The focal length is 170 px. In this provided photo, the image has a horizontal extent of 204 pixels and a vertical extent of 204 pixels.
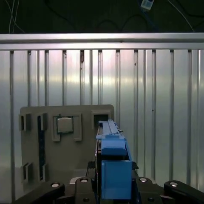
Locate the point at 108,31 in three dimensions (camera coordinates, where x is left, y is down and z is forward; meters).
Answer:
(-0.043, -0.495, 1.189)

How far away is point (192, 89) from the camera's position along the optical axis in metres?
0.377

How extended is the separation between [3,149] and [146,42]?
405mm

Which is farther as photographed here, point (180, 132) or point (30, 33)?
point (30, 33)

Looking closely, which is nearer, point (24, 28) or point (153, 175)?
point (153, 175)

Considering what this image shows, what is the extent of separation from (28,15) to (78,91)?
1.117m

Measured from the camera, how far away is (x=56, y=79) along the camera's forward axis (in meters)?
0.378

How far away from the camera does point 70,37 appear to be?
0.376 meters

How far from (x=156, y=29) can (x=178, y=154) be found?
41.46 inches

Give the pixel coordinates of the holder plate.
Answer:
[67,145]

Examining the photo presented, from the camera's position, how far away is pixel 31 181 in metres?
0.366

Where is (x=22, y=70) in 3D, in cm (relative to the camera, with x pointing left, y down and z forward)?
(18.0, -7.1, 37.8)

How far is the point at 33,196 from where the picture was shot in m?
0.091

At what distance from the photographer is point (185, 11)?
1198mm

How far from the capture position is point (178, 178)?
14.83 inches

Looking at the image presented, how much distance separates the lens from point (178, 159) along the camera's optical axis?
37.7 cm

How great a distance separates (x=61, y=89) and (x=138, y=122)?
189 mm

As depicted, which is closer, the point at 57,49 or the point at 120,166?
the point at 120,166
